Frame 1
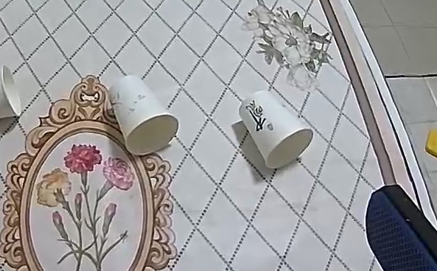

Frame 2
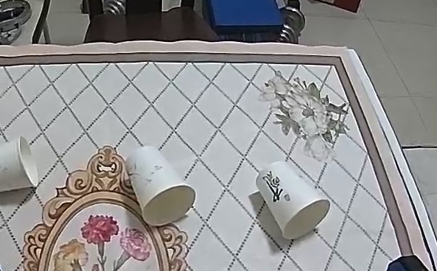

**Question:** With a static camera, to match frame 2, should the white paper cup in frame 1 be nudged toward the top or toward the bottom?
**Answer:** toward the bottom

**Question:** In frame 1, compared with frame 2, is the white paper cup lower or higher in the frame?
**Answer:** higher

